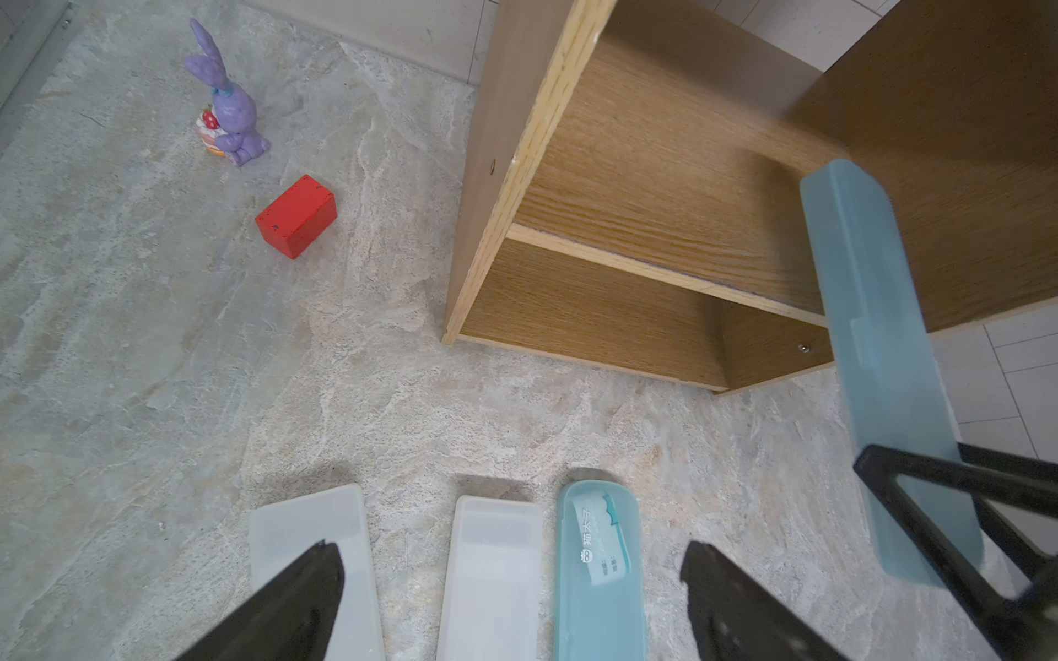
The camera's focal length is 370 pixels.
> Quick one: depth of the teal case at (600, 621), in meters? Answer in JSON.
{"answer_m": 0.29}
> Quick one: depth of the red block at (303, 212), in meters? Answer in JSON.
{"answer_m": 0.30}
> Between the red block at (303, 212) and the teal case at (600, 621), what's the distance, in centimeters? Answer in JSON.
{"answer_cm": 38}
